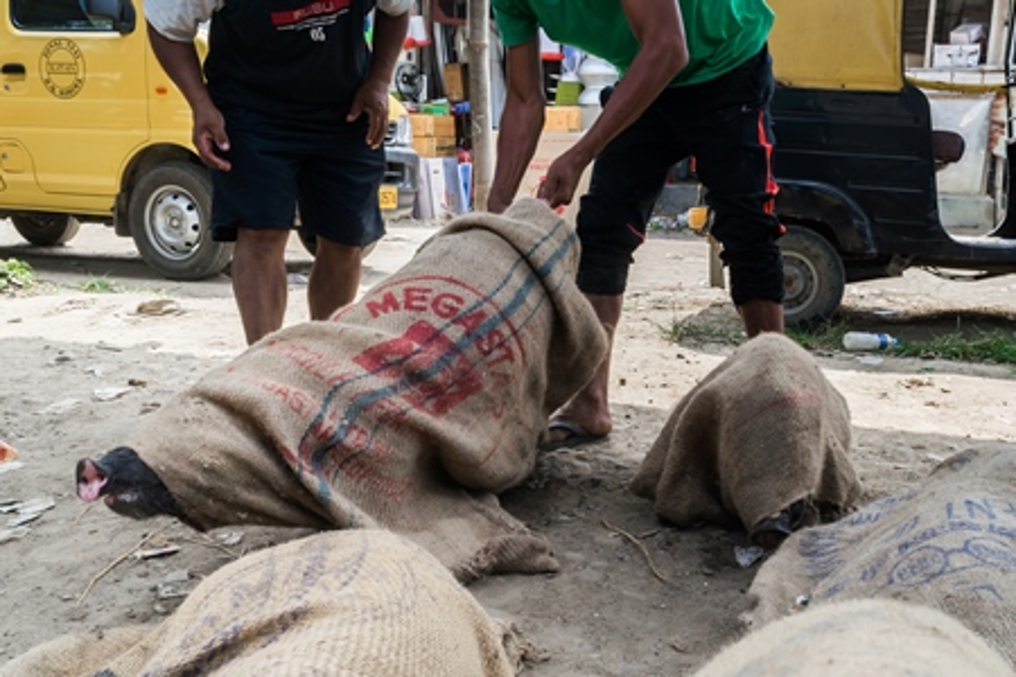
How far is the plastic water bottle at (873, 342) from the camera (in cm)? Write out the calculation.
Endpoints: (841, 339), (898, 342)
Real size ≈ 30.7 cm
Size in pixels = √((898 − 841)² + (342 − 339)²) = 57 px
Focal length ≈ 1150 px
Distance from the camera = focal length × real size ÷ size in pixels = 1150 × 30.7 ÷ 57 = 619.4 cm
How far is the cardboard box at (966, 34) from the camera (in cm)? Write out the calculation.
Endpoints: (949, 33), (983, 32)
Real size ≈ 29.6 cm
Size in pixels = √((983 − 949)² + (33 − 32)²) = 34 px
Distance from the camera = focal length × real size ÷ size in pixels = 1150 × 29.6 ÷ 34 = 1001.2 cm
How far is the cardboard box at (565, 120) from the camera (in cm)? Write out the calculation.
Endpoints: (544, 119), (582, 119)
Real size ≈ 38.2 cm
Size in pixels = 582 − 544 = 38 px
Distance from the camera = focal length × real size ÷ size in pixels = 1150 × 38.2 ÷ 38 = 1156.1 cm
